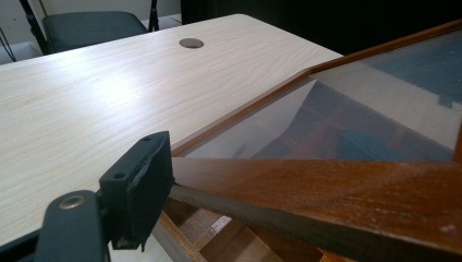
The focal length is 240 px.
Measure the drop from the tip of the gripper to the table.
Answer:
12.4 centimeters
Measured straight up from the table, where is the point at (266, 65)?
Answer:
0.0 centimeters
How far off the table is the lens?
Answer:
20.6 centimeters
